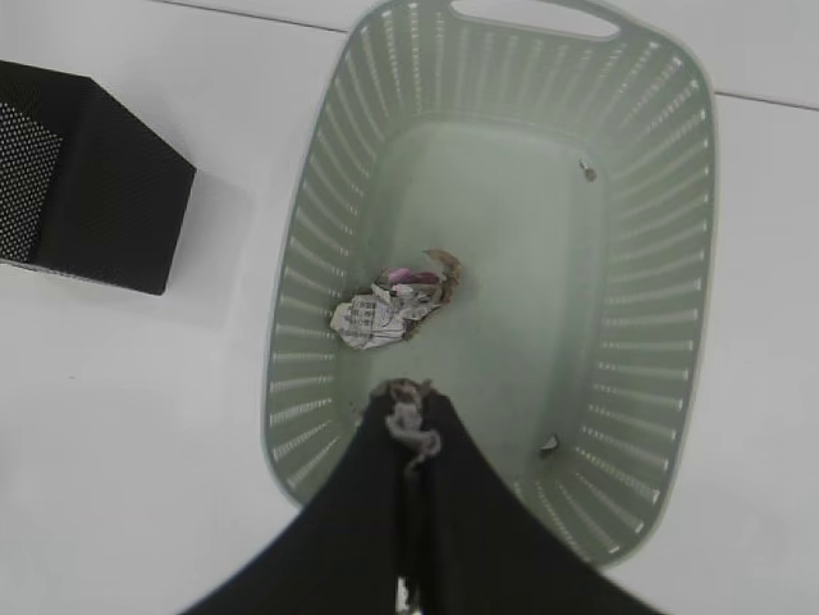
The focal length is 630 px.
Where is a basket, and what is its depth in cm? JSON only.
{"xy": [639, 320], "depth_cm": 27.8}
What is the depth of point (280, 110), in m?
0.34
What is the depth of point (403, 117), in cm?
32.3
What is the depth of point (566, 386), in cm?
31.4
